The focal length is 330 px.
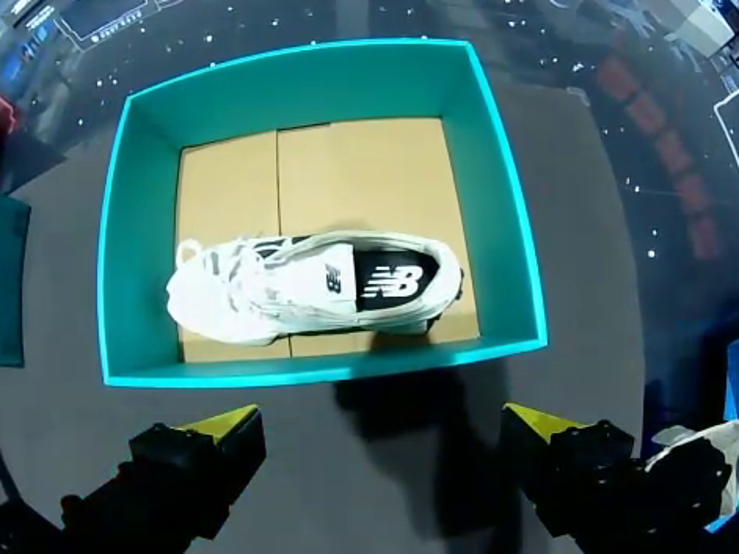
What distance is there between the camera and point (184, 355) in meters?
0.348

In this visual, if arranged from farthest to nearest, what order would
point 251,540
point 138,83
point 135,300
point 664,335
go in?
point 664,335
point 138,83
point 251,540
point 135,300

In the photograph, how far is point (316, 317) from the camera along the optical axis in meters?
0.255

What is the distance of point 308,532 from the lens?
31.8 cm

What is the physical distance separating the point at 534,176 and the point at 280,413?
1.432ft

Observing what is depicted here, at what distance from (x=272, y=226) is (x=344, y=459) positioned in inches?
10.96

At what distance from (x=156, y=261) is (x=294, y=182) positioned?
187 millimetres

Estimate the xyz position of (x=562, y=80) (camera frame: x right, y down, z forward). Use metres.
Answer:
(0.419, -0.443, 0.553)

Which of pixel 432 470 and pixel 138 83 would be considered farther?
pixel 138 83

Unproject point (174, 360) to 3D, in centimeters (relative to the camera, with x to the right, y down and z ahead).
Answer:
(-23.1, 9.5, 33.6)

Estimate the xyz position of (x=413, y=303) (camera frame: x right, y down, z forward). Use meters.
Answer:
(0.034, 0.021, 0.259)

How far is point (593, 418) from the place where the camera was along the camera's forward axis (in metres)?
0.344

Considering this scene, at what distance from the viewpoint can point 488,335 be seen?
326 millimetres

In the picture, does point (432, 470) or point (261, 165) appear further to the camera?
point (261, 165)

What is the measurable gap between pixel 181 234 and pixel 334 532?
1.369ft

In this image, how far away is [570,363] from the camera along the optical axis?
35.7 centimetres

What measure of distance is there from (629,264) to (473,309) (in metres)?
0.273

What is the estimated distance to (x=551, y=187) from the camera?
1.293 ft

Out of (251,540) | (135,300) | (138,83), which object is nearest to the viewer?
(135,300)

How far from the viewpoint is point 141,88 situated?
414 mm

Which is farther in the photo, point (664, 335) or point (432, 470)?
point (664, 335)

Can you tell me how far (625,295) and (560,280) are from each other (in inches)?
4.85

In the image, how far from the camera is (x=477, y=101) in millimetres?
274
